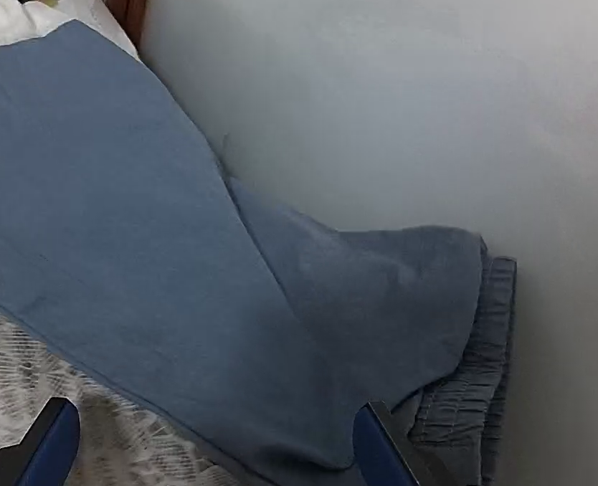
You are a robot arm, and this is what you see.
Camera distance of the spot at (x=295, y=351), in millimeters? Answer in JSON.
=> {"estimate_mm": 143}
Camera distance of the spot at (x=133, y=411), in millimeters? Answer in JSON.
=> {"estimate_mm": 114}
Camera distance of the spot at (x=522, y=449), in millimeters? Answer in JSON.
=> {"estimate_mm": 191}
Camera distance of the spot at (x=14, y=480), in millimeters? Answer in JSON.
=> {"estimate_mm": 59}
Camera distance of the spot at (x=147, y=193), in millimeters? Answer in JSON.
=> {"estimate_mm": 169}
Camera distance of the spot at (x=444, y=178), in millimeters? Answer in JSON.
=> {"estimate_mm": 225}
